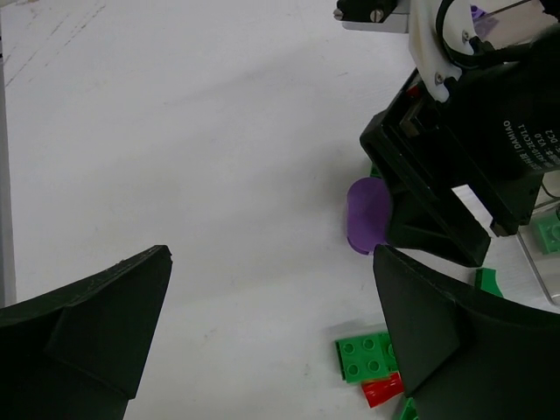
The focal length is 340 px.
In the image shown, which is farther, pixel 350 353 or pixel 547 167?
pixel 350 353

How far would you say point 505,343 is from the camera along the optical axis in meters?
0.06

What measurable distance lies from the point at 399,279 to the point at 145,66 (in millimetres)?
397

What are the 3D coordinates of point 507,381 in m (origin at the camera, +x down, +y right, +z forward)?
(0.030, 0.041, 0.062)

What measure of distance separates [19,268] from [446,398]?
433 millimetres

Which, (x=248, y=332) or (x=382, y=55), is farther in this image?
(x=382, y=55)

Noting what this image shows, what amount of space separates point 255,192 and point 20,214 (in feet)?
0.90

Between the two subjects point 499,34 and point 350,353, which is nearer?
point 350,353

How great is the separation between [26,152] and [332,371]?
418 mm

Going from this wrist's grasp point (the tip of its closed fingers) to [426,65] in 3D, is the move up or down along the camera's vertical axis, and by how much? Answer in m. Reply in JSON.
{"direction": "up", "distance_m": 0.084}

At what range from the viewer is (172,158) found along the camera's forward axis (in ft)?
1.19

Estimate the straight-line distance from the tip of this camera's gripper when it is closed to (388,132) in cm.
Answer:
7.9

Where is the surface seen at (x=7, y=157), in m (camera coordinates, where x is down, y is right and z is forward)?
(-0.068, -0.329, 0.405)

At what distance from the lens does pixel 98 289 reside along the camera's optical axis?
0.312 ft

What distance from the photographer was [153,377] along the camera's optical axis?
0.32 meters

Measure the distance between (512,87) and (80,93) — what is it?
43.9cm

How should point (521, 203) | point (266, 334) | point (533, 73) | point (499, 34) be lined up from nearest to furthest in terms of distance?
point (533, 73)
point (521, 203)
point (266, 334)
point (499, 34)

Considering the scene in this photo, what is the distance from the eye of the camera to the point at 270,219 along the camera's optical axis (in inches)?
12.96

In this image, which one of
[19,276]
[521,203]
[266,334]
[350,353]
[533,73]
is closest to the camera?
[533,73]

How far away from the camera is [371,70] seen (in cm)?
34.6

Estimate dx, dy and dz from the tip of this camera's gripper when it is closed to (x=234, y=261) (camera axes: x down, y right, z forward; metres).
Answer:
(0.028, -0.039, 0.177)

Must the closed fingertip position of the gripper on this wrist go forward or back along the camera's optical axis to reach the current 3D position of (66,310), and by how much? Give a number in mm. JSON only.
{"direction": "back", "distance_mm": 68}

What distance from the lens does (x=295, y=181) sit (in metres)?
0.33

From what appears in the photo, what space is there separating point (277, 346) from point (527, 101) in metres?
0.25

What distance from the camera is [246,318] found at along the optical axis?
312mm

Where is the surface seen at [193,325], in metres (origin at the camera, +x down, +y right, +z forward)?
(0.104, -0.083, 0.319)

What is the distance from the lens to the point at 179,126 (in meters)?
0.37
